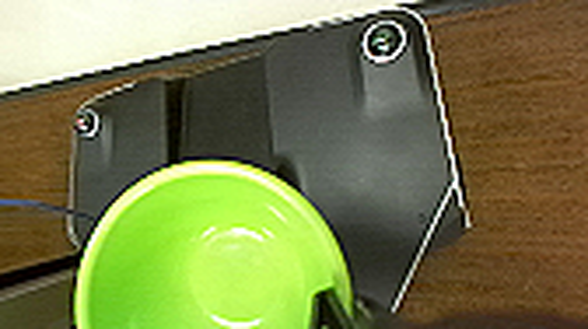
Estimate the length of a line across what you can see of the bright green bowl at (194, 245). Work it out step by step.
Physical span ≈ 12.4 cm
Endpoints: (85, 245), (337, 245)
Span in pixels = 337 - 85 = 252 px
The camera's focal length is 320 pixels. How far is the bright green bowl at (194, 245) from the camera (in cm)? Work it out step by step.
Distance from the camera = focal length · physical span / span in pixels = 320 · 12.4 / 252 = 15.7 cm
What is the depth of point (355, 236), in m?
0.40
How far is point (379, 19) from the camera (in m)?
0.42
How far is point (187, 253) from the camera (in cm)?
17.7
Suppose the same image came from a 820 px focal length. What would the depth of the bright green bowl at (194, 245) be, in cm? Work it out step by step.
Distance from the camera = focal length · physical span / span in pixels = 820 · 12.4 / 252 = 40.3 cm
